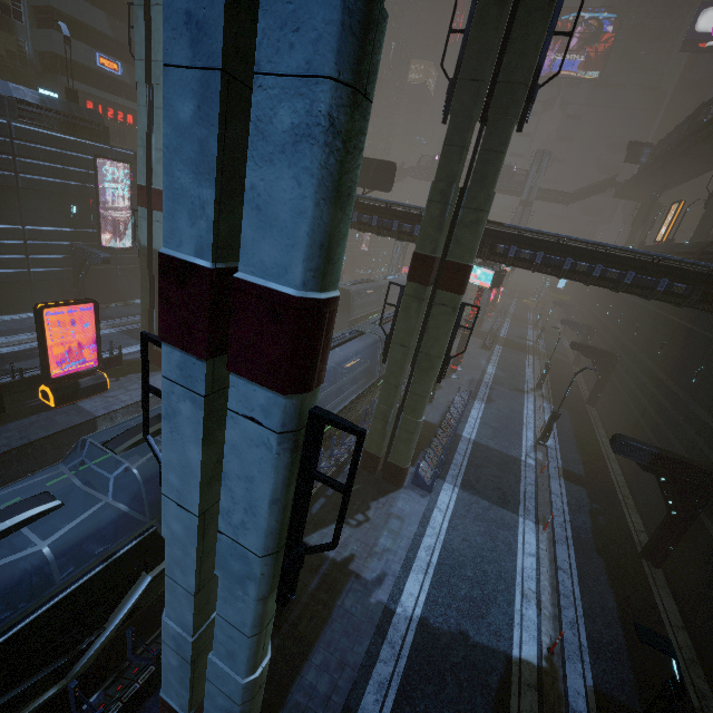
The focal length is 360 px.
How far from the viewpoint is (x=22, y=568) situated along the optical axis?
6840mm

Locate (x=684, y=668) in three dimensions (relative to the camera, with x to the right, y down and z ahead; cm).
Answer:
(1042, 992, 1132)

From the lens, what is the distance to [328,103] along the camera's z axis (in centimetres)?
291

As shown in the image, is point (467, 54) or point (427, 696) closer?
point (427, 696)

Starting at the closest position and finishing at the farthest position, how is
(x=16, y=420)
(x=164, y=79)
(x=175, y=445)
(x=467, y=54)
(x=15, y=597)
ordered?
(x=164, y=79) → (x=175, y=445) → (x=15, y=597) → (x=467, y=54) → (x=16, y=420)

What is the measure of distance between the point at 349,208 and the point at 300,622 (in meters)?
11.5

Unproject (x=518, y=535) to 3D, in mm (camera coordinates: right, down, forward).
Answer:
(6898, 7610, 15172)

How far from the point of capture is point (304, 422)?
14.0 feet

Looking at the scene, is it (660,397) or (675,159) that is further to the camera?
(675,159)

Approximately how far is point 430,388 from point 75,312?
27.8 m

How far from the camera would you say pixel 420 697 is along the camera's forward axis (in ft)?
30.3

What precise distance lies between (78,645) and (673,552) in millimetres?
20711

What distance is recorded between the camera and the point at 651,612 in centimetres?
1300

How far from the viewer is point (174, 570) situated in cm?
597

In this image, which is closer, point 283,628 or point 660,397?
point 283,628

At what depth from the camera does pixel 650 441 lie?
1956 centimetres

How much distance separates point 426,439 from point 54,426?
18.0 m

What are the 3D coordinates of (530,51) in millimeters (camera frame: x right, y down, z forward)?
(5078, -8874, 10383)

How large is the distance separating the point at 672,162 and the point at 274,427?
5483 centimetres

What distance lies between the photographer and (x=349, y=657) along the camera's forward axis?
9734mm

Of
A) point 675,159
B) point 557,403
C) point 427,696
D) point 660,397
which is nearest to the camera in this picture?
point 427,696

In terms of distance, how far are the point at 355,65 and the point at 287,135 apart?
77cm

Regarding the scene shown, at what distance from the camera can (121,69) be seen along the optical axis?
3347cm
